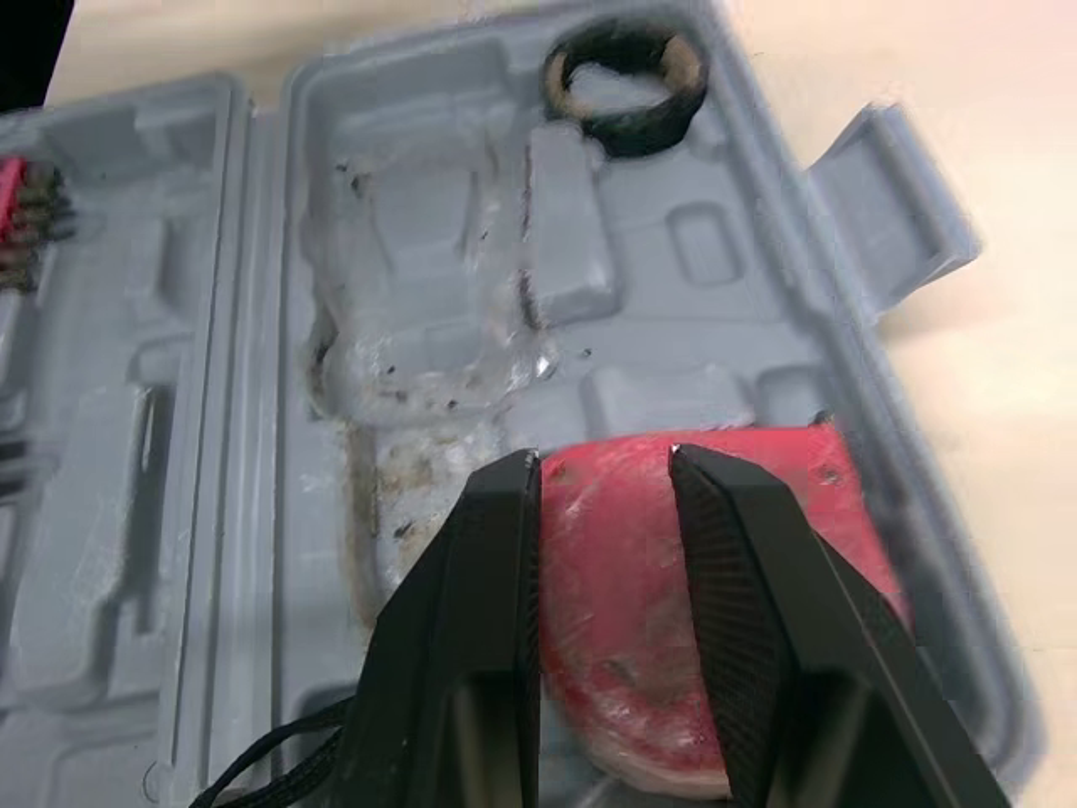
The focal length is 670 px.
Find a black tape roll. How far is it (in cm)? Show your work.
Position in the image: (689, 85)
Edges: (542, 83), (705, 94)
Apparent span = sqrt((705 - 542)^2 + (94 - 83)^2) = 163 px
Real span ≈ 4.3 cm
Depth = focal length * real span / apparent span = 670 * 4.3 / 163 = 17.7 cm
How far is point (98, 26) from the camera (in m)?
0.24
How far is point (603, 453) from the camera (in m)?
0.11
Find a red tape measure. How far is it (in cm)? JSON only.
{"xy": [620, 583], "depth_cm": 9.7}
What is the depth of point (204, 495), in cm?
12.7
